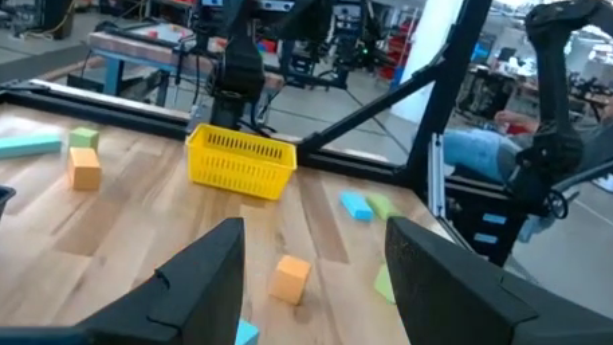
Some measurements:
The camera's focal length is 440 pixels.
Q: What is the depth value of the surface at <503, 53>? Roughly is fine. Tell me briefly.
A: 163 inches, roughly.
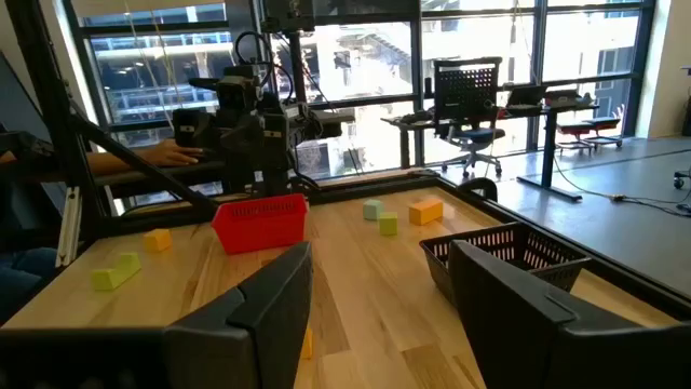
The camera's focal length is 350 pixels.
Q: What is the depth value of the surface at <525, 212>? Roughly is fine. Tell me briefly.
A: 111 inches, roughly.
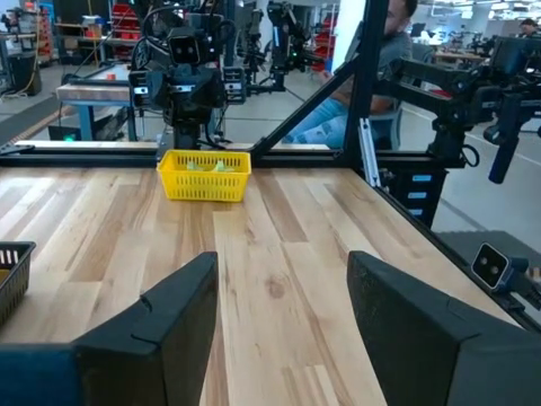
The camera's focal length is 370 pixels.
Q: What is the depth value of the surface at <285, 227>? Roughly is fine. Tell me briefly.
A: 22 inches, roughly.
